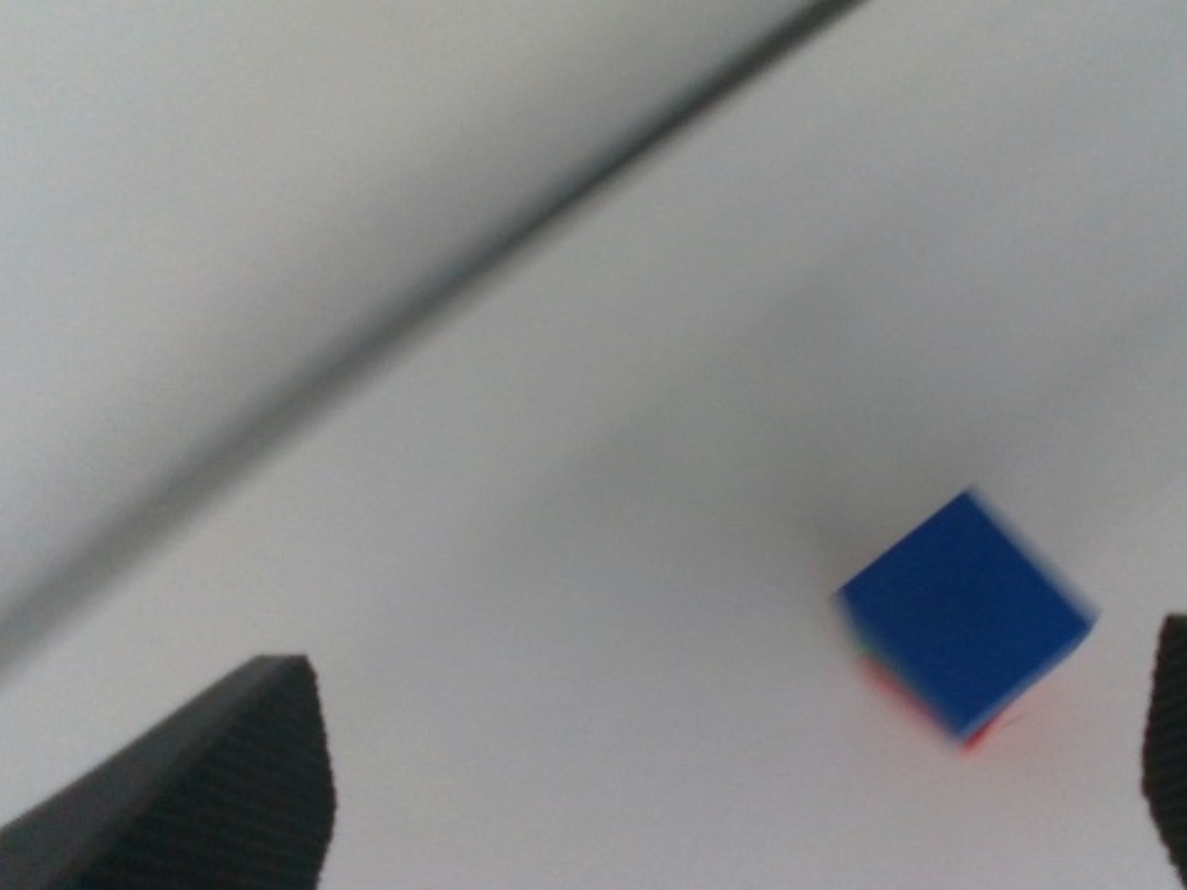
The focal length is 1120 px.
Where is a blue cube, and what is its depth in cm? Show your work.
Location: (1005, 634)
Edge pixels: (893, 547), (1033, 684)
Size in the image = sqrt((1033 - 893)**2 + (684 - 547)**2) = 196 px
Actual size ~ 5.2 cm
Distance from the camera = focal length * actual size / size in the image = 1120 * 5.2 / 196 = 29.7 cm
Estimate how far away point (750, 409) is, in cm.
50.7
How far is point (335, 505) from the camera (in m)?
0.537
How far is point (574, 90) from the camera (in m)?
0.579
